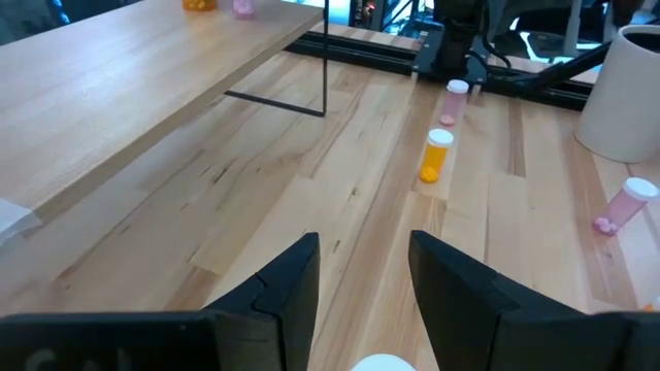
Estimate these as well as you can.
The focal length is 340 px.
Q1. Which way is the white cap at (640, 189) from the gripper, left or right?
(A) left (B) right
A1. (B)

Q2. gripper pushed 10 centimetres where it points... still short of the white cap at (640, 189)?
(A) No (B) Yes
A2. (B)

